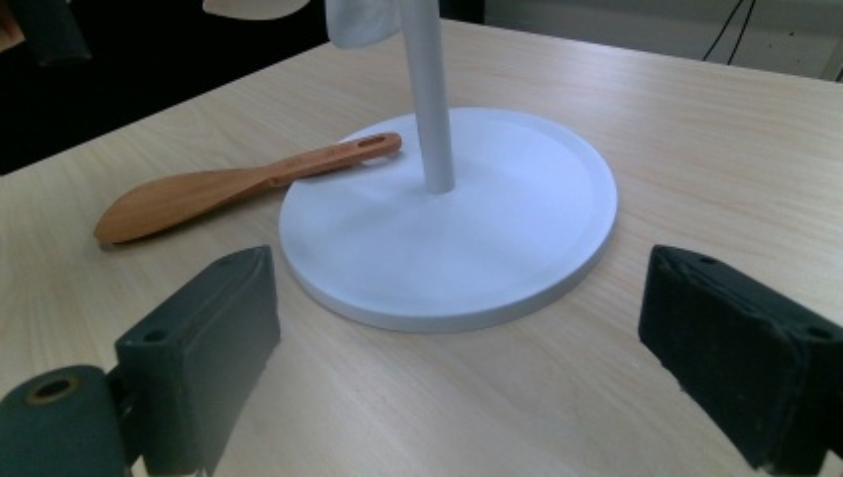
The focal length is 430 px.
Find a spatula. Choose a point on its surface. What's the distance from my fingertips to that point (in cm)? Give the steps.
Where the fingertips would meet: at (455, 263), depth ≈ 11.2 cm
Spatula: at (177, 197), depth ≈ 30.9 cm
Ahead = object depth - fingertip depth = 30.9 - 11.2 = 19.7 cm
Right of the fingertips ≈ -18.3 cm
Down from the fingertips ≈ -3.5 cm
Straight-line distance = √(ahead² + right² + down²) = √(19.7² + (-18.3)² + (-3.5)²) = 27.1 cm
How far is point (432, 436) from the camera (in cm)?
17.1
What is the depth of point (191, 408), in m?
0.061
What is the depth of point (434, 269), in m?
0.224
